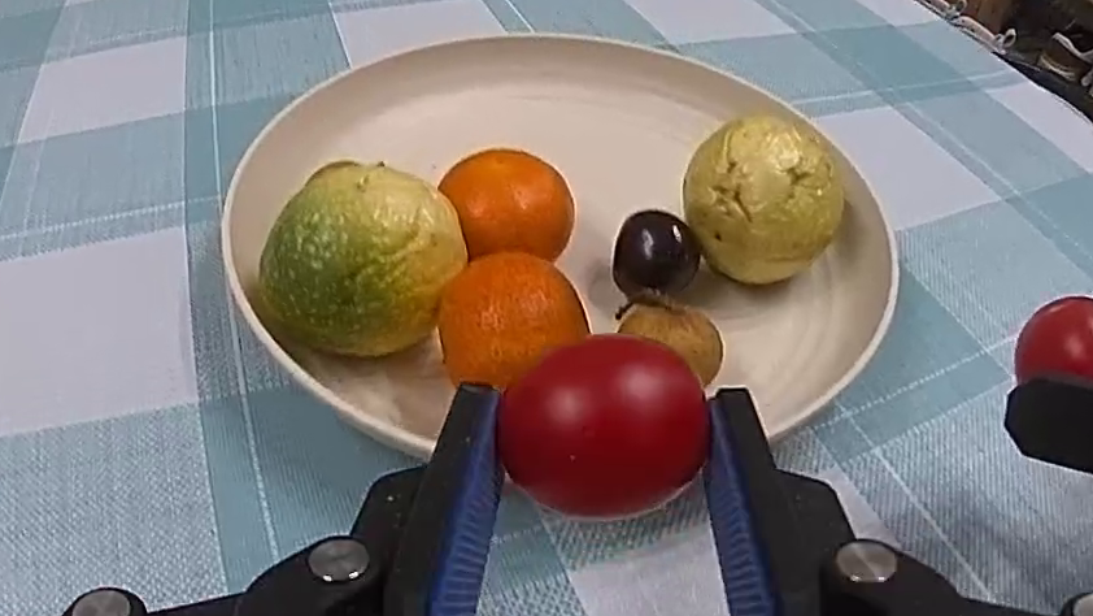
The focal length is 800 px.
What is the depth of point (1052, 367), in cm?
14.5
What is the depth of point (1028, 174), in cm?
32.5
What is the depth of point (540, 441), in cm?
10.7
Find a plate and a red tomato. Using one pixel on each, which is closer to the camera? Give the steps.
Plate: at (621, 116), depth ≈ 30.6 cm
Red tomato: at (606, 428), depth ≈ 10.6 cm
Comparison: 10.6 < 30.6
Closer to the camera: red tomato
